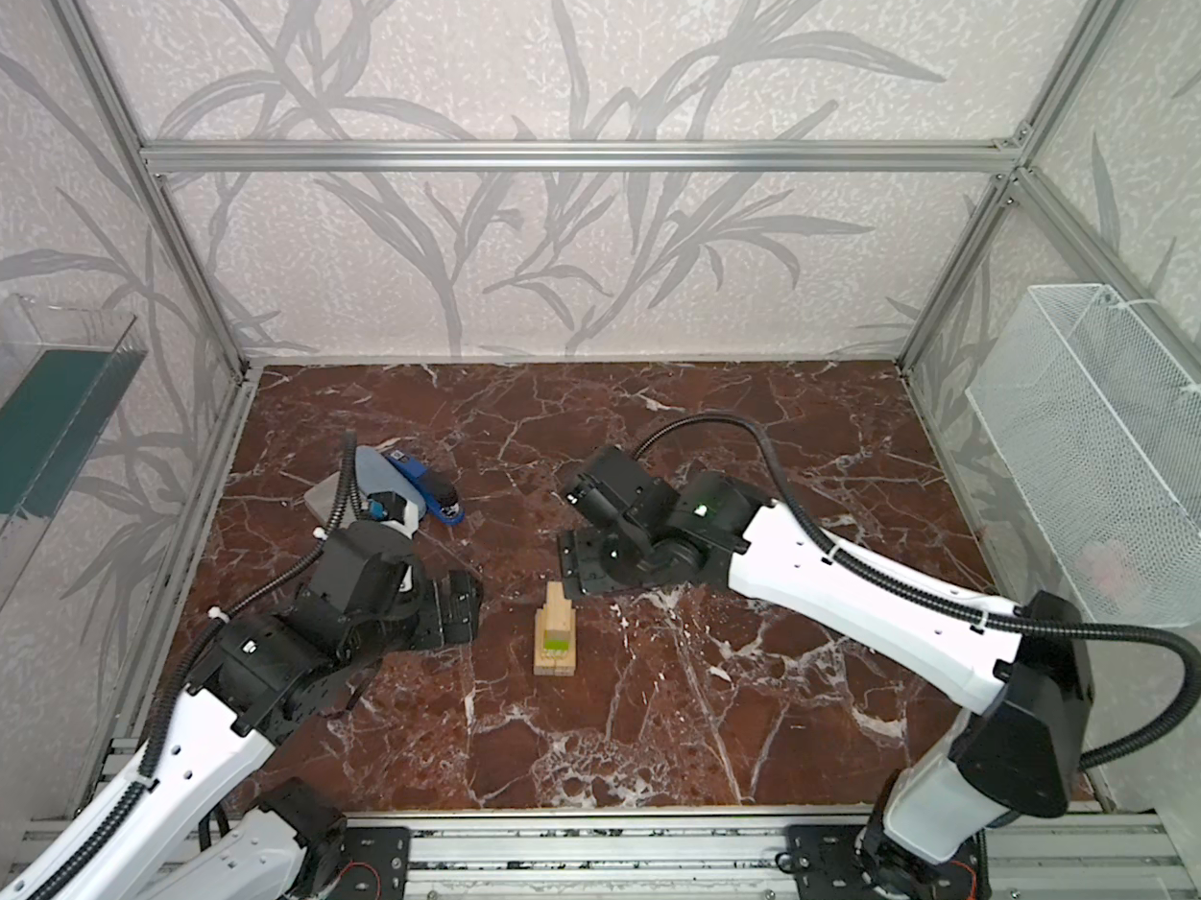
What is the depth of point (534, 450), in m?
1.12
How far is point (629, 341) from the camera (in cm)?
126.4
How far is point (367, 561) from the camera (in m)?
0.53
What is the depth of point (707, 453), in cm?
111.8
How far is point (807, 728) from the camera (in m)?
0.85
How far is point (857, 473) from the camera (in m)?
1.10
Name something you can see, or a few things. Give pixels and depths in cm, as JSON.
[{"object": "blue black tool", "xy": [440, 497], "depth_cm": 101.2}]
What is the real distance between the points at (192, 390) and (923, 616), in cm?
109.2
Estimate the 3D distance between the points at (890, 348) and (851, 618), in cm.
93.5
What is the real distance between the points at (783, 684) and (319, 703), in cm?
60.5
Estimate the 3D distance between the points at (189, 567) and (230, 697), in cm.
61.0
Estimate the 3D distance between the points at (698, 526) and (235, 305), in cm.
95.4
